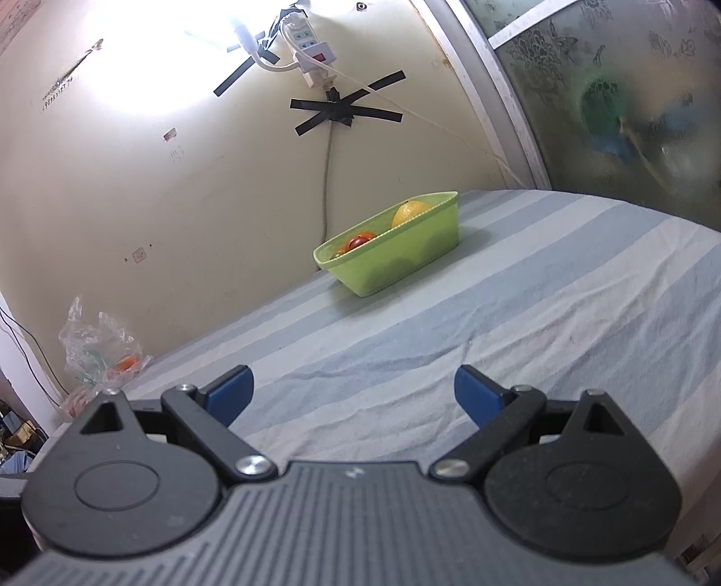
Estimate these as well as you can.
**I need to know: is the spot at pixel (323, 108) nearer the camera than the spot at pixel (557, 215) is? Reply YES or NO.**
NO.

**How far off is the spot at pixel (82, 281) from whoever took this picture?**
Around 60.5 centimetres.

**Depth to the spot at pixel (508, 322), please.**
Around 20.1 centimetres.

**What's the range from the camera to the spot at pixel (145, 202)?**
Around 57.0 centimetres.

